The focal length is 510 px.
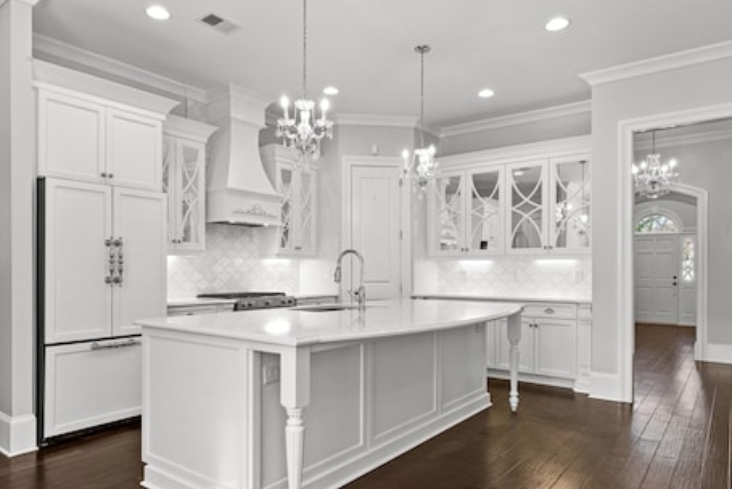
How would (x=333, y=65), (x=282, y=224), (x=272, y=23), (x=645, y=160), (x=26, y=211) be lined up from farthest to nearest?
(x=645, y=160) → (x=282, y=224) → (x=333, y=65) → (x=272, y=23) → (x=26, y=211)

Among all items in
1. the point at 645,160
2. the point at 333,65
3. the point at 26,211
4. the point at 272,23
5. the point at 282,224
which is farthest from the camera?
the point at 645,160

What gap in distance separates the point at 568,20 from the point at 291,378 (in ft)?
10.8

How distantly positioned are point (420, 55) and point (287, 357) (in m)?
3.22

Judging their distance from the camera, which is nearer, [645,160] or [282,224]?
[282,224]

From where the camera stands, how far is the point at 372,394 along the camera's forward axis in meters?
2.99

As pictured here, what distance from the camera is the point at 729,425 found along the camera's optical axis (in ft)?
13.3

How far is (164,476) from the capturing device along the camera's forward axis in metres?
2.59

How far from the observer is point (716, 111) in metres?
4.37

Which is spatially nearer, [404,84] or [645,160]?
[404,84]

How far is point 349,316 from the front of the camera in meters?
3.02

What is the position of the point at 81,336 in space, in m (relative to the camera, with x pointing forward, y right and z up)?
(3.40, -1.97, -0.64)

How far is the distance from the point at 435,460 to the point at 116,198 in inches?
112

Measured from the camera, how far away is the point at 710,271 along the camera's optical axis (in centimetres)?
694

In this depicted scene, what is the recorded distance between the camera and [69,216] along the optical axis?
338 cm

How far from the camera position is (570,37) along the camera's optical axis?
415 centimetres

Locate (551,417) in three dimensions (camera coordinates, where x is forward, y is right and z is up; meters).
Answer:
(4.15, 1.47, -1.39)

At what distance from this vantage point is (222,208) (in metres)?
4.82

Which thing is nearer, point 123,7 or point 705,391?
point 123,7

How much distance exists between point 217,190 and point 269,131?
4.59ft

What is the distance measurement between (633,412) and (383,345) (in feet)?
8.42

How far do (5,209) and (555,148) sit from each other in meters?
4.96

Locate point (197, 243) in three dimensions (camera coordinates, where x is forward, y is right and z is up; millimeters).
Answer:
(4687, -1581, 5)
